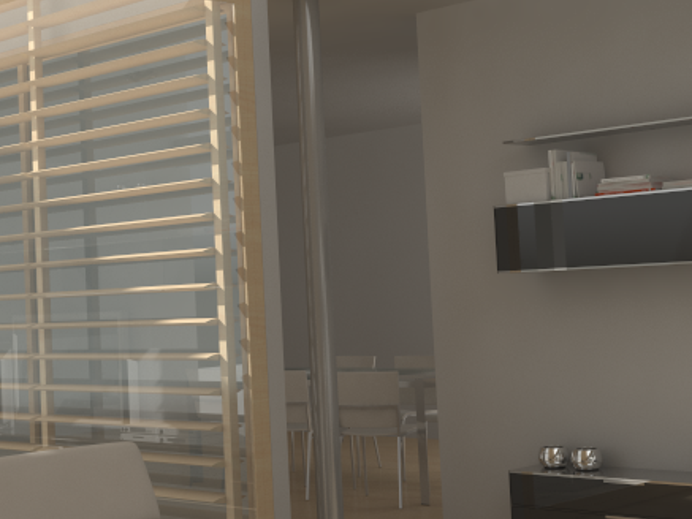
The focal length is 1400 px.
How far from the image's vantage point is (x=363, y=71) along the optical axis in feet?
29.6

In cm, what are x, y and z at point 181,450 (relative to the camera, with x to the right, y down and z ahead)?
(-68, 79, 583)

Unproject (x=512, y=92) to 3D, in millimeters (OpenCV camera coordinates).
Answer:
(796, -802, 6738)

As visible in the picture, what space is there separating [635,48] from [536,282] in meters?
1.19

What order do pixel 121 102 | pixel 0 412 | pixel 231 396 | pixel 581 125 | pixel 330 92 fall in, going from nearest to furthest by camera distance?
pixel 0 412 → pixel 121 102 → pixel 231 396 → pixel 581 125 → pixel 330 92

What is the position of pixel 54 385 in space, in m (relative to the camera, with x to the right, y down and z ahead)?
(-1.12, 0.48, 5.38)

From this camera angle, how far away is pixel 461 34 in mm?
6942

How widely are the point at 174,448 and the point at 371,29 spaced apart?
2.78 m

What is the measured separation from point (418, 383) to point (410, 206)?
153 inches

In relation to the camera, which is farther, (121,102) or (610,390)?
(610,390)

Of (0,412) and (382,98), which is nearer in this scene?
(0,412)

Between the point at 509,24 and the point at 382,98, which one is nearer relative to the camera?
the point at 509,24

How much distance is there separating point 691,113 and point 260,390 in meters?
2.22

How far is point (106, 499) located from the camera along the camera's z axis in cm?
447

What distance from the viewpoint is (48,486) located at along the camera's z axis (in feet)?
14.3

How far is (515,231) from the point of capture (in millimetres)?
6375

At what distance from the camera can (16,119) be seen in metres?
5.31

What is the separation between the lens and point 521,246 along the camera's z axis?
20.8 feet

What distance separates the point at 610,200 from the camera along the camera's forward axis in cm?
603

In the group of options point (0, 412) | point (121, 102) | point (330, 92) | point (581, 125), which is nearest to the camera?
point (0, 412)

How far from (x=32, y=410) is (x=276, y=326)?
4.32 feet

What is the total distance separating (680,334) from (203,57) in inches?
93.9

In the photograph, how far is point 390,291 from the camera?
12382mm
